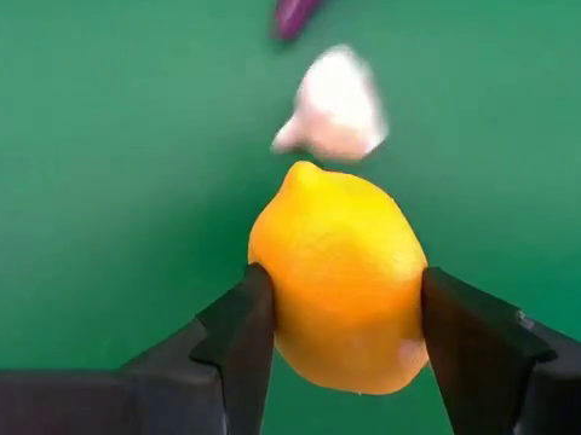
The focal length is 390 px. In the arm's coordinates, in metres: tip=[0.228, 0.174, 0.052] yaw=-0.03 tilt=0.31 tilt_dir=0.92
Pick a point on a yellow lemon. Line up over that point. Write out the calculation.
Yellow lemon: pixel (338, 278)
Spot straight below the gripper: (343, 289)
Error right in the picture ≈ -0.005 m
Error up in the picture ≈ 0.007 m
Picture right, in the arm's axes = (cos(yaw), sin(yaw)) = (cos(-0.03), sin(-0.03)) = (1.000, -0.030)
Picture up, in the arm's axes = (-sin(yaw), cos(yaw)) = (0.030, 1.000)
Move = error right · picture right + error up · picture up = -0.005 · (1.000, -0.030) + 0.007 · (0.030, 1.000) = (-0.005, 0.007) m
Goal = tip + move = (0.228, 0.174) + (-0.005, 0.007) = (0.223, 0.181) m
Distance to move = √((-0.005)² + 0.007²) = 0.009 m
Lined up to begin with (within 0.02 m)? 0.009 < 0.02, so yes
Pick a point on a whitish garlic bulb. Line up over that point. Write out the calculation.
Whitish garlic bulb: pixel (333, 103)
Spot straight below the gripper: (343, 289)
Error right in the picture ≈ 0.003 m
Error up in the picture ≈ 0.056 m
Picture right, in the arm's axes = (cos(yaw), sin(yaw)) = (cos(-0.03), sin(-0.03)) = (1.000, -0.030)
Picture up, in the arm's axes = (-sin(yaw), cos(yaw)) = (0.030, 1.000)
Move = error right · picture right + error up · picture up = 0.003 · (1.000, -0.030) + 0.056 · (0.030, 1.000) = (0.005, 0.056) m
Goal = tip + move = (0.228, 0.174) + (0.005, 0.056) = (0.233, 0.230) m
Distance to move = √(0.005² + 0.056²) = 0.056 m
Lined up to begin with (within 0.02 m)? 0.056 ≥ 0.02, so no
